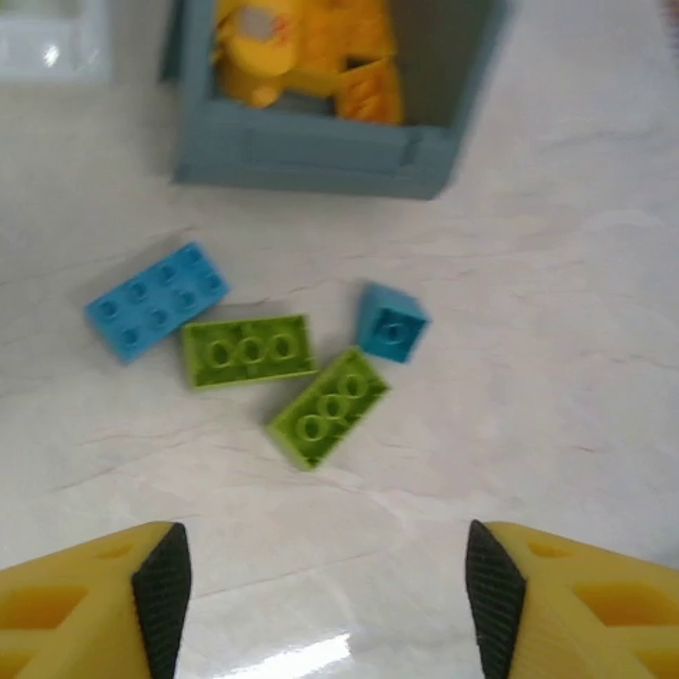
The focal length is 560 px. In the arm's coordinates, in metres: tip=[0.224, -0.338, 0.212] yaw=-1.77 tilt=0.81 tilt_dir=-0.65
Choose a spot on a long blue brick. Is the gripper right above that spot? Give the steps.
Long blue brick: pixel (156, 300)
Spot straight below the gripper: (156, 510)
Gap right in the image ~ -0.009 m
Gap up in the image ~ 0.097 m
Image right, in the arm's axes = (cos(yaw), sin(yaw)) = (cos(-1.77), sin(-1.77)) = (-0.198, -0.980)
Image up, in the arm's axes = (-sin(yaw), cos(yaw)) = (0.980, -0.198)
Move = gap right * image right + gap up * image up = -0.009 * (-0.198, -0.980) + 0.097 * (0.980, -0.198) = (0.097, -0.010) m
Target = tip + move = (0.224, -0.338) + (0.097, -0.010) = (0.321, -0.348) m
Distance to move = sqrt(0.097**2 + (-0.010)**2) = 0.098 m
Lined up (within 0.02 m)? 0.098 >= 0.02, so no
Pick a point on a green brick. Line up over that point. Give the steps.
Green brick: pixel (248, 348)
Spot straight below the gripper: (156, 510)
Gap right in the image ~ 0.037 m
Gap up in the image ~ 0.078 m
Image right, in the arm's axes = (cos(yaw), sin(yaw)) = (cos(-1.77), sin(-1.77)) = (-0.198, -0.980)
Image up, in the arm's axes = (-sin(yaw), cos(yaw)) = (0.980, -0.198)
Move = gap right * image right + gap up * image up = 0.037 * (-0.198, -0.980) + 0.078 * (0.980, -0.198) = (0.069, -0.052) m
Target = tip + move = (0.224, -0.338) + (0.069, -0.052) = (0.293, -0.390) m
Distance to move = sqrt(0.069**2 + (-0.052)**2) = 0.086 m
Lined up to begin with (within 0.02 m)? 0.086 >= 0.02, so no
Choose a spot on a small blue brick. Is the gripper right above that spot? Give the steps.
Small blue brick: pixel (389, 321)
Spot straight below the gripper: (156, 510)
Gap right in the image ~ 0.115 m
Gap up in the image ~ 0.099 m
Image right, in the arm's axes = (cos(yaw), sin(yaw)) = (cos(-1.77), sin(-1.77)) = (-0.198, -0.980)
Image up, in the arm's axes = (-sin(yaw), cos(yaw)) = (0.980, -0.198)
Move = gap right * image right + gap up * image up = 0.115 * (-0.198, -0.980) + 0.099 * (0.980, -0.198) = (0.074, -0.132) m
Target = tip + move = (0.224, -0.338) + (0.074, -0.132) = (0.298, -0.470) m
Distance to move = sqrt(0.074**2 + (-0.132)**2) = 0.151 m
Lined up (within 0.02 m)? 0.151 >= 0.02, so no
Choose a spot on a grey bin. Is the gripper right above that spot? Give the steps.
Grey bin: pixel (318, 149)
Spot straight below the gripper: (156, 510)
Gap right in the image ~ 0.058 m
Gap up in the image ~ 0.173 m
Image right, in the arm's axes = (cos(yaw), sin(yaw)) = (cos(-1.77), sin(-1.77)) = (-0.198, -0.980)
Image up, in the arm's axes = (-sin(yaw), cos(yaw)) = (0.980, -0.198)
Move = gap right * image right + gap up * image up = 0.058 * (-0.198, -0.980) + 0.173 * (0.980, -0.198) = (0.158, -0.091) m
Target = tip + move = (0.224, -0.338) + (0.158, -0.091) = (0.382, -0.429) m
Distance to move = sqrt(0.158**2 + (-0.091)**2) = 0.182 m
Lined up (within 0.02 m)? 0.182 >= 0.02, so no
